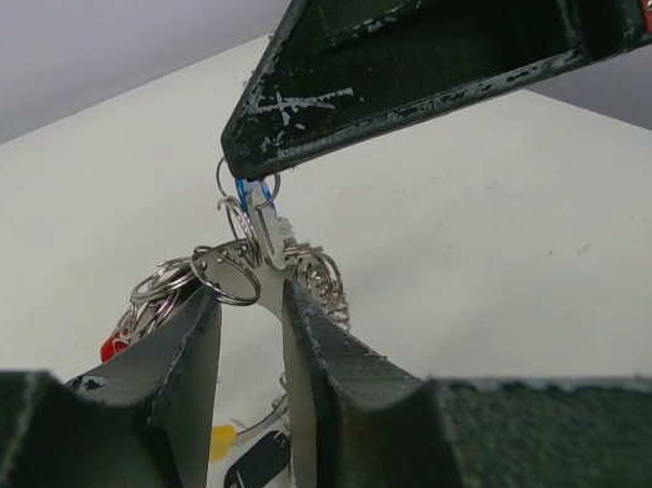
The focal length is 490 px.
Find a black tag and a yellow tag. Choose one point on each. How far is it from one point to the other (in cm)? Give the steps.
Black tag: pixel (268, 456), depth ≈ 28.2 cm
Yellow tag: pixel (223, 435), depth ≈ 29.0 cm
Difference in the image plane ≈ 2.8 cm
Depth difference = 29.0 - 28.2 = 0.8 cm
Straight-line distance = √(difference in the image plane² + depth difference²) = √(2.8² + 0.8²) = 2.9 cm
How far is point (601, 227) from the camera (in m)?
0.389
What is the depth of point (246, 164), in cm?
12.5
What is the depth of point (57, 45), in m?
0.593
